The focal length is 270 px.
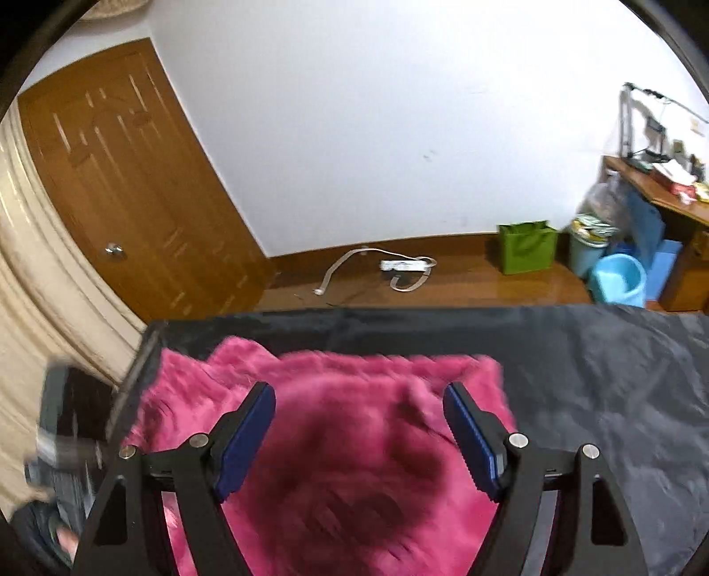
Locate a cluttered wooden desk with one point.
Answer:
(665, 195)

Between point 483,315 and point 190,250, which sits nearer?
point 483,315

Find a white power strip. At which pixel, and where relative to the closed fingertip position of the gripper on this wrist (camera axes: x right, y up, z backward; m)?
[403, 266], offset (0.259, 0.260, -1.353)

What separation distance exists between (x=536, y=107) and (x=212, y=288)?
6.443 ft

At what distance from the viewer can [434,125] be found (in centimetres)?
100.9

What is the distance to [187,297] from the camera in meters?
1.277

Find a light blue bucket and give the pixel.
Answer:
(618, 279)

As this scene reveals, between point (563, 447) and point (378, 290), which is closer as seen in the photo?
point (563, 447)

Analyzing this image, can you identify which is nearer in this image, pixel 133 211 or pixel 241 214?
pixel 133 211

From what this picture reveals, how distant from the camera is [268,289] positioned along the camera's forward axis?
178.4 centimetres

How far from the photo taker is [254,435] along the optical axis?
0.089m

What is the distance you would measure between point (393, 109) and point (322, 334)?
1.129 m

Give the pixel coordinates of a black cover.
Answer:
[621,377]

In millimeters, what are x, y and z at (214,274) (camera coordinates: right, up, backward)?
(-828, 192, -1430)

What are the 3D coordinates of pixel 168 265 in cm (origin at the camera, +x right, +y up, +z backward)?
(-96.6, 21.3, -115.3)

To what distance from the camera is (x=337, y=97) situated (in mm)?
969

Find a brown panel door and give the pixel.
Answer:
(133, 177)

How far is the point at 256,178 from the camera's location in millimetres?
1330

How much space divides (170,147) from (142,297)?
804 mm

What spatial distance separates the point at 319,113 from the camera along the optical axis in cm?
103.4

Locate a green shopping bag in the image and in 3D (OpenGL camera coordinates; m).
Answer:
(527, 246), at (0.875, 0.309, -1.175)

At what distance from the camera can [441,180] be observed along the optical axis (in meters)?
1.214

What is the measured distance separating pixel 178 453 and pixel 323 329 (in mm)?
310
